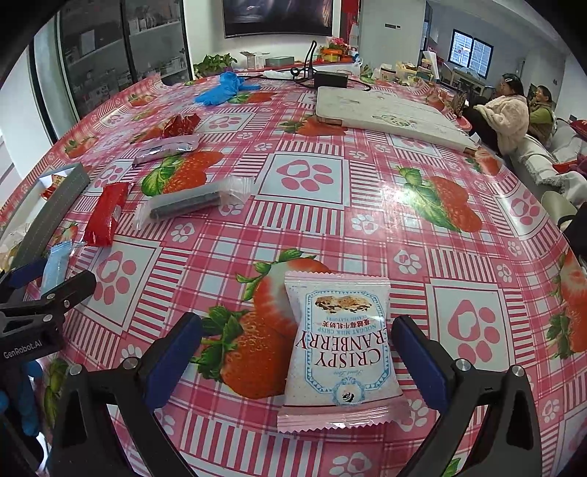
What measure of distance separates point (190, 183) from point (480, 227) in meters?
0.261

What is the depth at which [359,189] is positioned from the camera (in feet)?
0.562

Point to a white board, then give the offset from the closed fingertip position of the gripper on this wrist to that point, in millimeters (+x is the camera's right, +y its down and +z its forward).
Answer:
(389, 114), offset (133, -232, 132)

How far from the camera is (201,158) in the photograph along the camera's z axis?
0.203 meters

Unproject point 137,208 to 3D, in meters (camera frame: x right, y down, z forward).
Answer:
(-0.130, -0.035, 0.151)

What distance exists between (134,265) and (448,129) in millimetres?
421

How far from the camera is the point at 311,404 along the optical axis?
7.4cm

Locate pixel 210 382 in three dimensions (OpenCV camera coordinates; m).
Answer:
(-0.042, 0.065, 0.092)

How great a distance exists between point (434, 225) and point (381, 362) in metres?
0.119

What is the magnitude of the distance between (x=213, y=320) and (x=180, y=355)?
32 millimetres

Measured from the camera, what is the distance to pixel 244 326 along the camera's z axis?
0.110m

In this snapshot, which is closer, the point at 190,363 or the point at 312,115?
the point at 190,363

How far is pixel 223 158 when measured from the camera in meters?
0.200

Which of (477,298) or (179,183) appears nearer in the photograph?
(477,298)

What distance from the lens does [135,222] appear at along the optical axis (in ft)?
0.472

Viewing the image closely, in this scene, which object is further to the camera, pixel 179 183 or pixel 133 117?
pixel 133 117

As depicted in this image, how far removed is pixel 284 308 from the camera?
0.383 ft

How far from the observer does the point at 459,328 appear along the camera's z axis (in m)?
0.104
